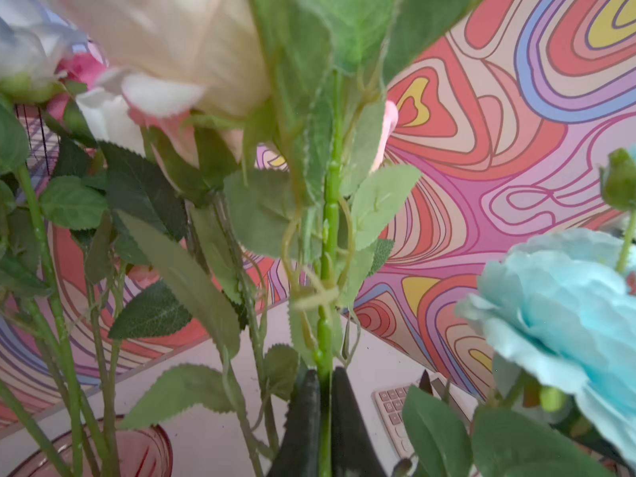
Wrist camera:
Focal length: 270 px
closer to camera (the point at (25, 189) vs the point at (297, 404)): the point at (297, 404)
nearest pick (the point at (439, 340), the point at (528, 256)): the point at (528, 256)
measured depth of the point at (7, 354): 402 millimetres
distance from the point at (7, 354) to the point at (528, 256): 638 millimetres
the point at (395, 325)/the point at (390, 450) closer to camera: the point at (390, 450)
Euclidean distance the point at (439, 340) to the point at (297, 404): 671 millimetres
